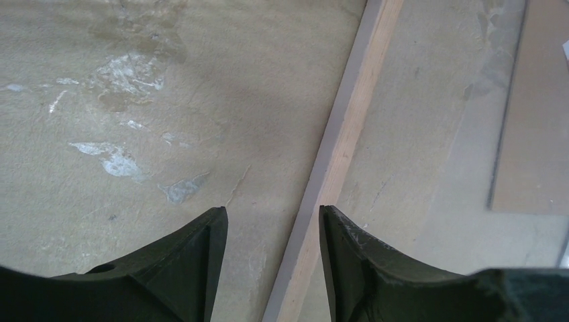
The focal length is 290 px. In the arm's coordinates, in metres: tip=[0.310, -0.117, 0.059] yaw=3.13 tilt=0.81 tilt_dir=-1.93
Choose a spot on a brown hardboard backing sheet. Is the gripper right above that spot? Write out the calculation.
Brown hardboard backing sheet: pixel (532, 171)
Going straight down, the gripper lands at: (253, 195)
Gap right in the image ~ 0.276 m
Gap up in the image ~ 0.009 m
Image right, in the arm's axes = (cos(yaw), sin(yaw)) = (cos(3.13), sin(3.13)) = (-1.000, 0.012)
Image up, in the arm's axes = (-sin(yaw), cos(yaw)) = (-0.012, -1.000)
Move = gap right * image right + gap up * image up = 0.276 * (-1.000, 0.012) + 0.009 * (-0.012, -1.000) = (-0.276, -0.006) m
New position = tip + move = (0.310, -0.117) + (-0.276, -0.006) = (0.034, -0.123) m
Length of the move = sqrt((-0.276)**2 + (-0.006)**2) = 0.276 m
Lined up (within 0.02 m)? 0.276 >= 0.02, so no
